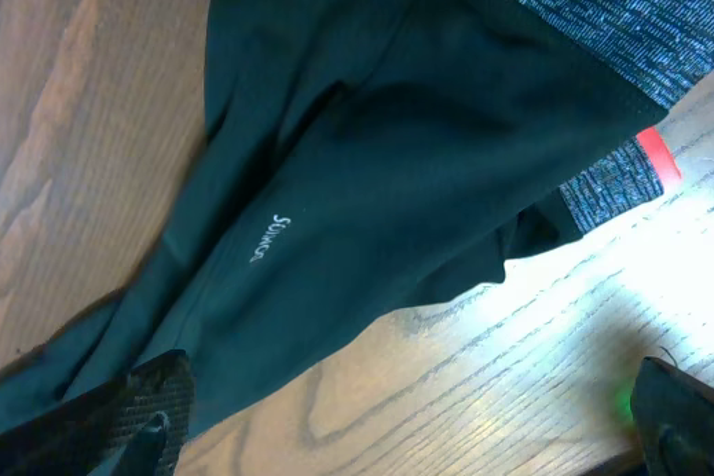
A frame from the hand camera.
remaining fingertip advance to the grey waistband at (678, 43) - 61 millimeters
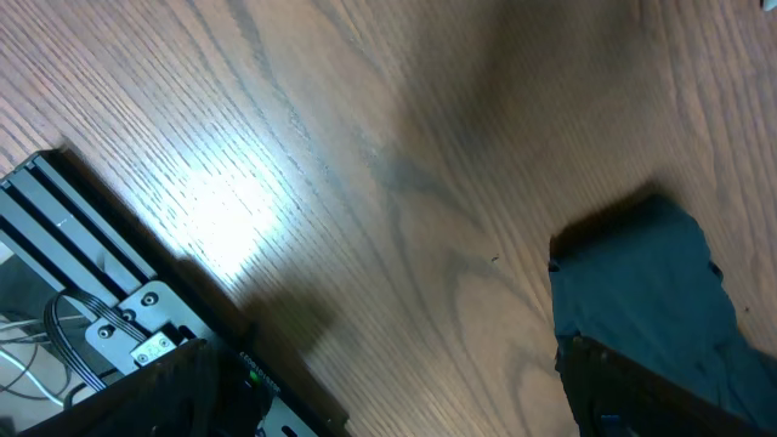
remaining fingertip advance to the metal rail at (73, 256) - 154 millimeters
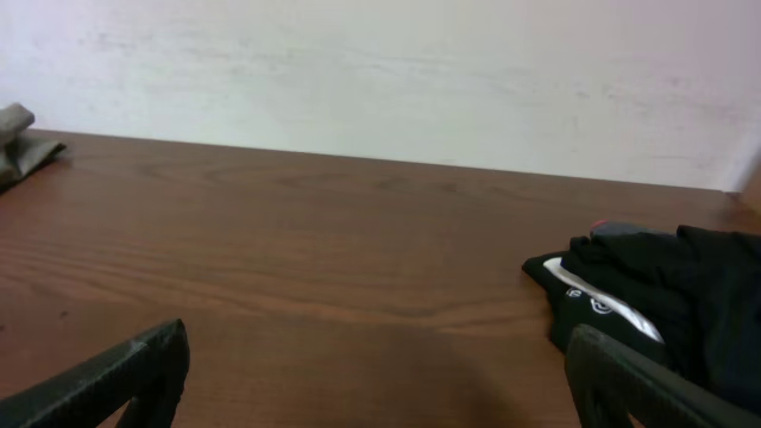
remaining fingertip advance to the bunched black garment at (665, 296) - 162 millimeters
